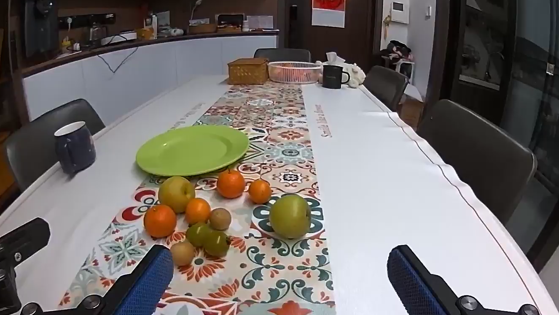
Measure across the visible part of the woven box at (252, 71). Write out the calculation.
True size ≈ 17.1 cm
Endpoints: (228, 71), (267, 71)
Size in the image = 267 − 228 = 39 px
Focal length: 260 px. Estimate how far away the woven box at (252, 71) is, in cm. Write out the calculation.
Depth = focal length × true size ÷ size in the image = 260 × 17.1 ÷ 39 = 114.0 cm
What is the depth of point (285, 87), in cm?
104.8
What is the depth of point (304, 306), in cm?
21.8
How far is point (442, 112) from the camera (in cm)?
55.7
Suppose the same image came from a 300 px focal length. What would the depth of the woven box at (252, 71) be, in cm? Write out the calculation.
Depth = focal length × true size ÷ size in the image = 300 × 17.1 ÷ 39 = 131.5 cm
